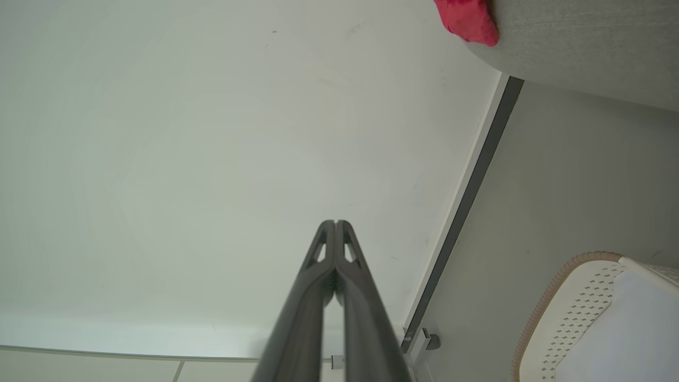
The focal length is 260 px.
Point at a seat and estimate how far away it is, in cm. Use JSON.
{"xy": [583, 48], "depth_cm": 19.0}
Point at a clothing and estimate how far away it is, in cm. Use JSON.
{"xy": [467, 19], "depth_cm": 25.9}
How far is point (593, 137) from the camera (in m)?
0.450
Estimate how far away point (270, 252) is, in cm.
84.5
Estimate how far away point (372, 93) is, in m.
0.612
